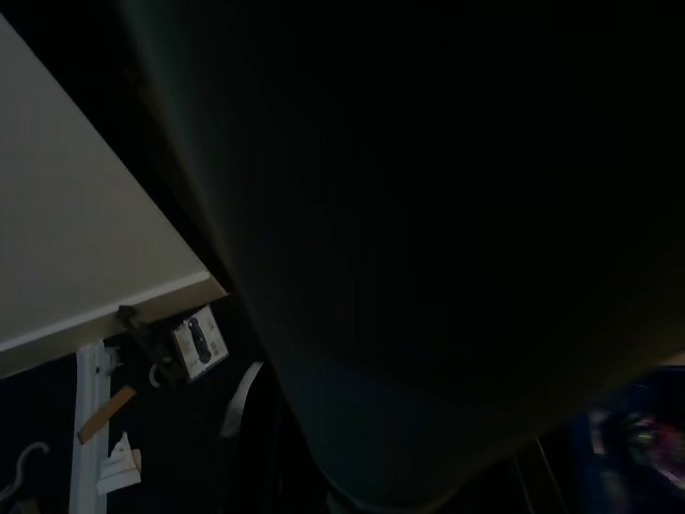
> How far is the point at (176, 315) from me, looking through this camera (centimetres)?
86.4 cm.
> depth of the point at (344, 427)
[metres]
0.063 m.
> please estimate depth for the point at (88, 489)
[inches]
28.4 in.
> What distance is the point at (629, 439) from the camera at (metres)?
0.588 m.
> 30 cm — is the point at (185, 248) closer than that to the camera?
No.
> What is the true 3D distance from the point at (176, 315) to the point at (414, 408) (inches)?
34.9 in.
